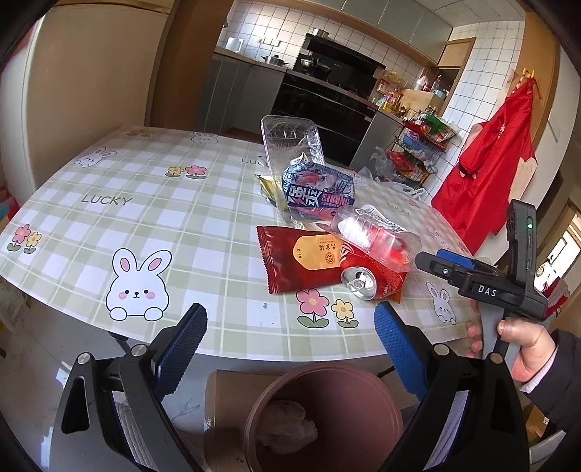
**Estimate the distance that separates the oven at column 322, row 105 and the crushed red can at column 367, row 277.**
about 198.8 cm

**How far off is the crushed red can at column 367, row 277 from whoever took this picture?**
about 25.4 cm

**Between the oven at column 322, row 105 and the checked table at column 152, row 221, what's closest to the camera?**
the checked table

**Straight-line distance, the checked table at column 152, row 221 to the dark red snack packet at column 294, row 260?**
about 19.3 cm

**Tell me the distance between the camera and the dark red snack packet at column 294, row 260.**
about 26.4 cm

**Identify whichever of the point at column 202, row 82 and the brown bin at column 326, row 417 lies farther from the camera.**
the point at column 202, row 82

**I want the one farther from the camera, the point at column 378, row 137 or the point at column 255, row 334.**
the point at column 378, row 137

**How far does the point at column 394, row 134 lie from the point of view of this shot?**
about 176.1 cm

